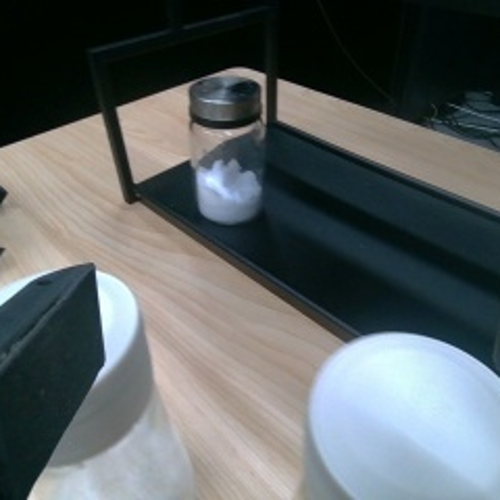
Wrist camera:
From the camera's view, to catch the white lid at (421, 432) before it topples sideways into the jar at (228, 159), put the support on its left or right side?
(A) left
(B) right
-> A
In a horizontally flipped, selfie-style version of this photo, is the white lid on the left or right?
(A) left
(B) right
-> A
